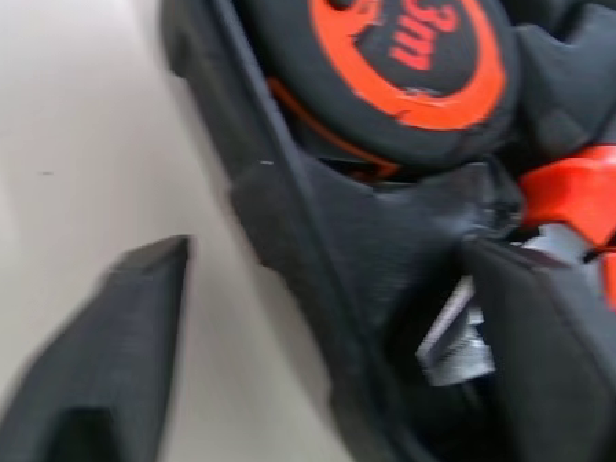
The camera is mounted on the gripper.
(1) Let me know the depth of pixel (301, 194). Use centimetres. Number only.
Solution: 9.1
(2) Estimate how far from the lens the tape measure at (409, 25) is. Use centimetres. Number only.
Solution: 11.0
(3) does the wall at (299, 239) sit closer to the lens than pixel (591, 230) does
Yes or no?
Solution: yes
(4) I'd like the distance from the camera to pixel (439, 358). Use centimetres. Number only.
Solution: 10.1
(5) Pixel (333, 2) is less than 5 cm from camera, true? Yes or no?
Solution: no
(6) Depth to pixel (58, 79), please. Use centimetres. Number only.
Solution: 10.8
